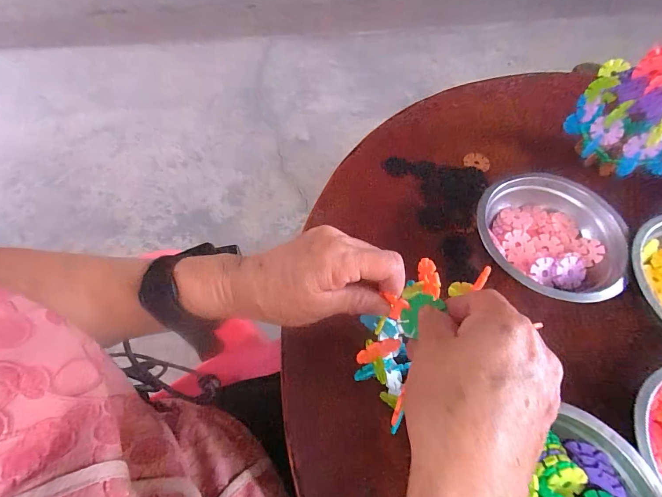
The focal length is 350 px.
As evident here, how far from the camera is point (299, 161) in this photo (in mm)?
1138

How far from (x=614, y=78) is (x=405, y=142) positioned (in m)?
0.22

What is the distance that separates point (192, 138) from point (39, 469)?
1.17 meters

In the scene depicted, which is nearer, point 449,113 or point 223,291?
point 223,291

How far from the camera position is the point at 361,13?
1.48m

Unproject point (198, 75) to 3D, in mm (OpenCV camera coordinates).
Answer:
(-526, -682, 1342)

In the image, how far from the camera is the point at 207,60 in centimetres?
138.8

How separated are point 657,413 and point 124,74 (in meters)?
1.68

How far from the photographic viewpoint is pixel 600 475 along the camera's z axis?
265 mm

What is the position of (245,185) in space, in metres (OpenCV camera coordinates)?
(-0.266, -0.196, 1.069)

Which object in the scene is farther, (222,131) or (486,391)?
(222,131)

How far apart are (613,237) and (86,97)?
62.88 inches

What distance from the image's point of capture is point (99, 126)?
1.19 m

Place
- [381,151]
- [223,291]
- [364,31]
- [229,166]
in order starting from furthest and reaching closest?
1. [364,31]
2. [229,166]
3. [381,151]
4. [223,291]

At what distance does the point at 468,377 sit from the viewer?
156mm

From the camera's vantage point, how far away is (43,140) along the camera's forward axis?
111.8cm

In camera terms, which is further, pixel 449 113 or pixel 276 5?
pixel 276 5

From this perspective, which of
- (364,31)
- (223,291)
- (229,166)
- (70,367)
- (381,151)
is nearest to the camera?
(70,367)

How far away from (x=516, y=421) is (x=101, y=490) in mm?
191

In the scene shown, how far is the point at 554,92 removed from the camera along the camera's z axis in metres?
0.50

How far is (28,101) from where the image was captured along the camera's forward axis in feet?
4.04

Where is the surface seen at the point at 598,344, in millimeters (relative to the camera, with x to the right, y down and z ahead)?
(299, 107, 402)

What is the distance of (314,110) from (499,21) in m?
0.93
